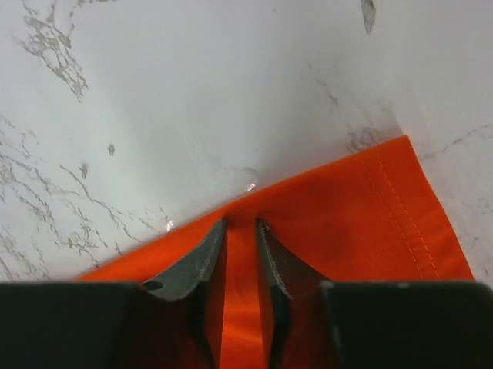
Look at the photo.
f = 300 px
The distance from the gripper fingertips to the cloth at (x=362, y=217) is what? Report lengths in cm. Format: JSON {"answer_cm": 5.7}
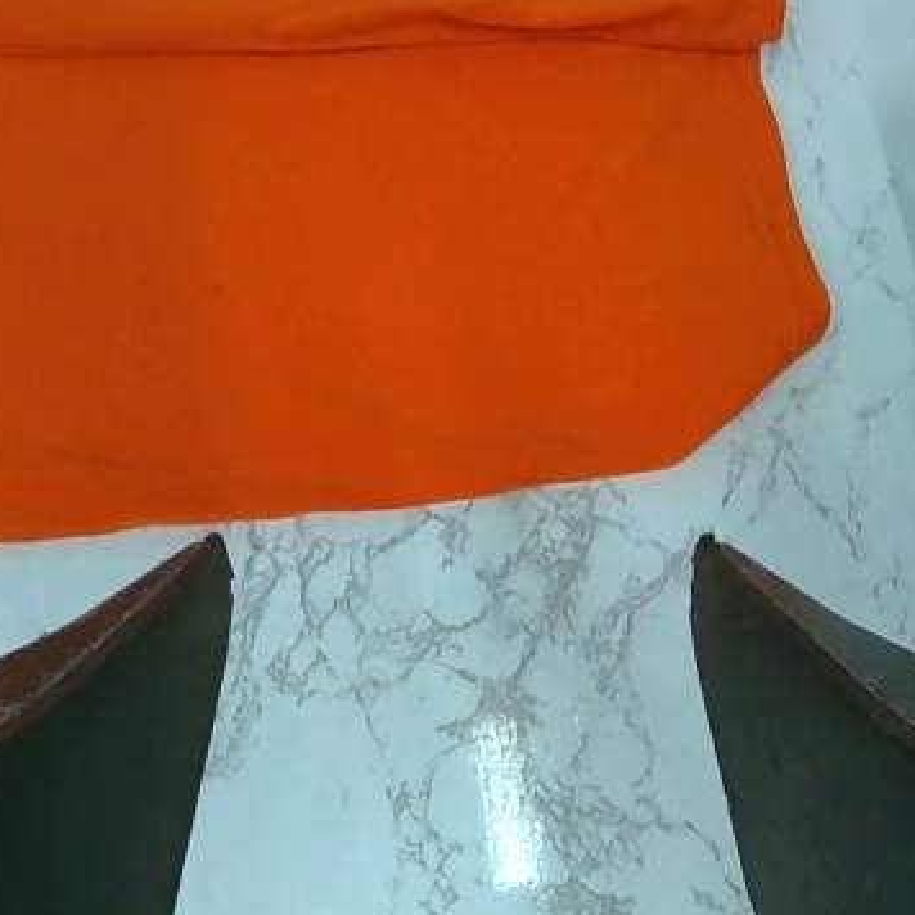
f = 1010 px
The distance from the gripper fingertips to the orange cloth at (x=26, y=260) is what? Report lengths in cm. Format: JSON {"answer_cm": 27.2}
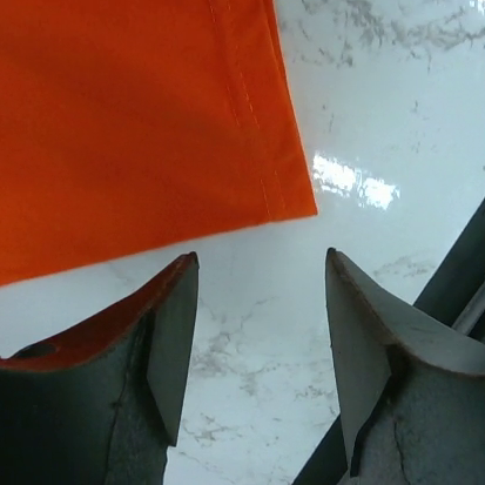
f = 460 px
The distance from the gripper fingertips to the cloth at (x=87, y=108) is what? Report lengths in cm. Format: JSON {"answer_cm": 8.2}
